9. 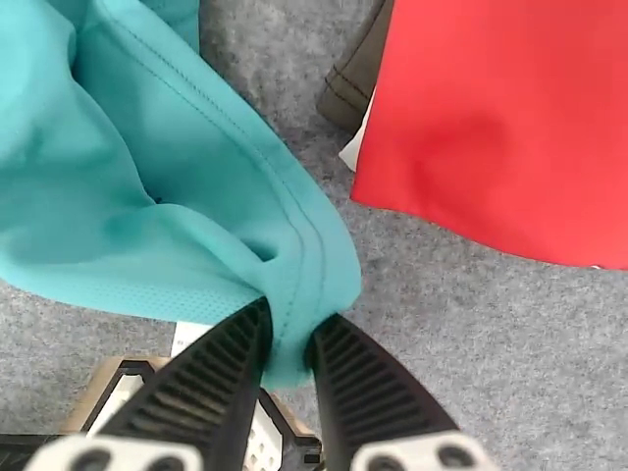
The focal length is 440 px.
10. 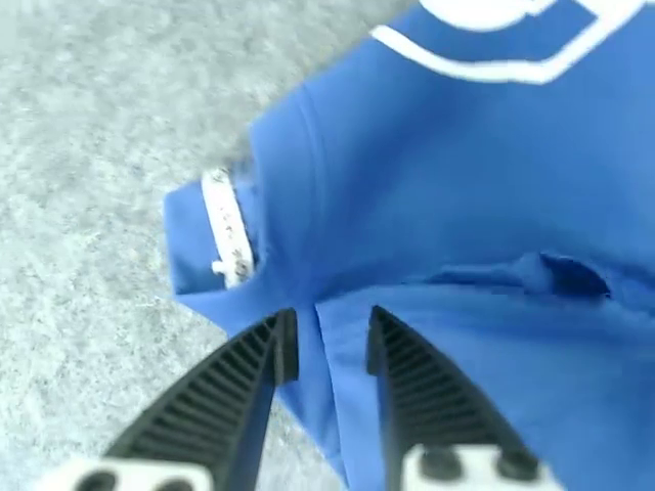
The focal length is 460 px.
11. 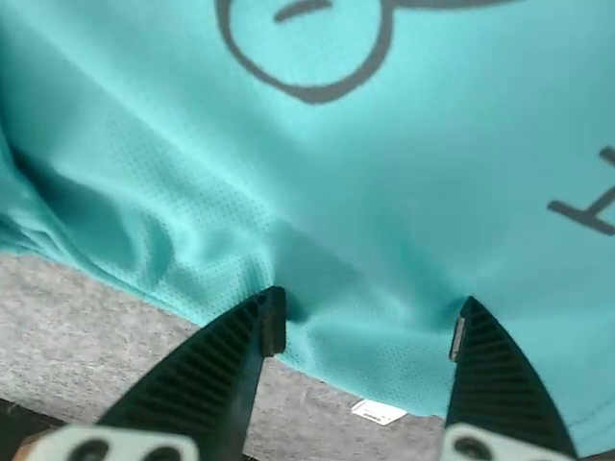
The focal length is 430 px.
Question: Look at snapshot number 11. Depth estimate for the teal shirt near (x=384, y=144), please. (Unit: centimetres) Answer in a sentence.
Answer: The distance from the camera to the teal shirt near (x=384, y=144) is 9 centimetres.

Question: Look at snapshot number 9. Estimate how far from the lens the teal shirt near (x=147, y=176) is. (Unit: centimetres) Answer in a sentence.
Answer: The z-distance from the camera to the teal shirt near (x=147, y=176) is 18 centimetres.

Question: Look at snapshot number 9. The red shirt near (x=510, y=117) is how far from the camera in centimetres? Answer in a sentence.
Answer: The red shirt near (x=510, y=117) has a depth from the camera of 14 centimetres.

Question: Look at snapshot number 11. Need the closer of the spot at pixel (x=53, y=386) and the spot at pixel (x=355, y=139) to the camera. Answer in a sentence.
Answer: Of the spot at pixel (x=53, y=386) and the spot at pixel (x=355, y=139), the camera is closer to the spot at pixel (x=355, y=139).

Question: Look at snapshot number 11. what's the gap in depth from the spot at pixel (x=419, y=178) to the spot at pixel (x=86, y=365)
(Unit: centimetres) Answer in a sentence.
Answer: Behind the spot at pixel (x=419, y=178), at a greater camera distance, sits the spot at pixel (x=86, y=365), by 10 centimetres.

